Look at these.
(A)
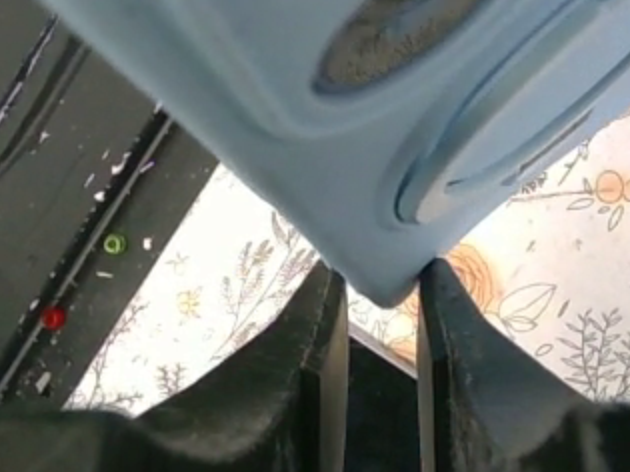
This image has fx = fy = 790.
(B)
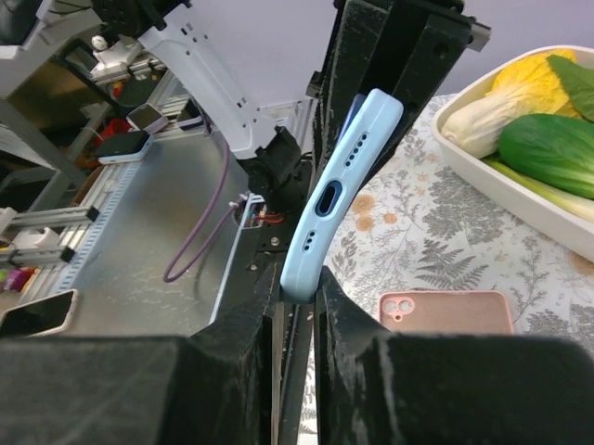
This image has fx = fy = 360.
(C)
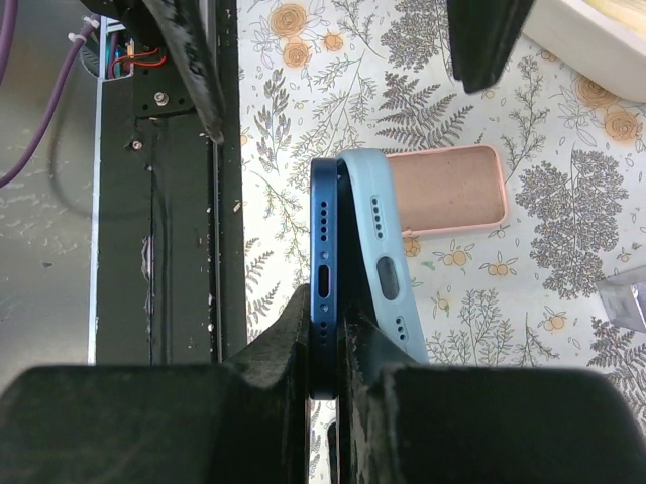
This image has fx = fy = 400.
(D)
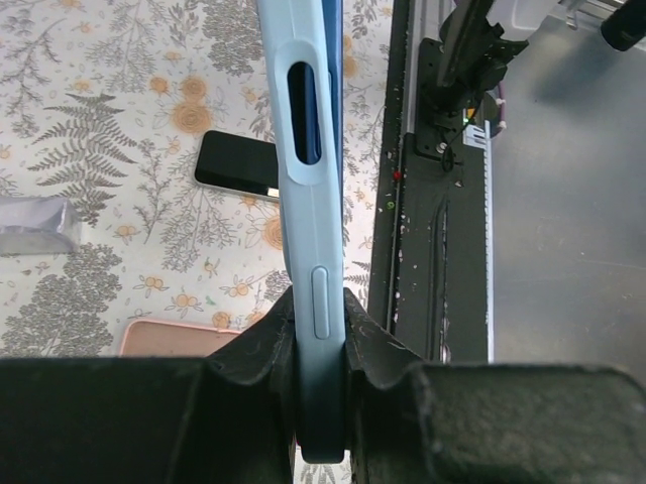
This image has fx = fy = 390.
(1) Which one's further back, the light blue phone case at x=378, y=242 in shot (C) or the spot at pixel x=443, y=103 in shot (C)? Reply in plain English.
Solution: The spot at pixel x=443, y=103 in shot (C) sits farther back.
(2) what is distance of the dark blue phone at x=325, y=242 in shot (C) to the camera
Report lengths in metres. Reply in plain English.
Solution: Around 0.106 m.
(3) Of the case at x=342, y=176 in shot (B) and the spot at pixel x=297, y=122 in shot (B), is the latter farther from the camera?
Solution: yep
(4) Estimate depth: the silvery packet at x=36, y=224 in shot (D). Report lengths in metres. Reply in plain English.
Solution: Depth: 0.338 m.
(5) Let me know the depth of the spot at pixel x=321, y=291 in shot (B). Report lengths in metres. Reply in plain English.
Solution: 0.111 m.
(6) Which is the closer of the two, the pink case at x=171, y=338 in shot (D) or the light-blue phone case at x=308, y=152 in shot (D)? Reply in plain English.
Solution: The light-blue phone case is the nearer one.
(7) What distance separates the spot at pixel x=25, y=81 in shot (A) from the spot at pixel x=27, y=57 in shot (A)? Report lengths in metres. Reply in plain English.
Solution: Best guess: 0.011 m.
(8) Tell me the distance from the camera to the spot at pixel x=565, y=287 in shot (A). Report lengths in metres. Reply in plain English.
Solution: Close to 0.312 m.
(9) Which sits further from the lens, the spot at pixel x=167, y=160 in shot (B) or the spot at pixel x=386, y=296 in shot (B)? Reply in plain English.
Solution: The spot at pixel x=167, y=160 in shot (B) is the farther one.
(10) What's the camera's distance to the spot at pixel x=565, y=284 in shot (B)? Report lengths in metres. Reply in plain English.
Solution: 0.424 m, roughly.
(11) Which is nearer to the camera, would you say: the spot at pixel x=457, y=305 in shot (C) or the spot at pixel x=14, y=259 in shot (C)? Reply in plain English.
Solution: I'd say the spot at pixel x=457, y=305 in shot (C).
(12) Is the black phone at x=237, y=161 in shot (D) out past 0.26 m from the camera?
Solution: yep
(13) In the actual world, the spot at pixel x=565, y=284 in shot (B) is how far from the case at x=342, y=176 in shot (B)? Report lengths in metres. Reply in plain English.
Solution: My estimate is 0.440 m.
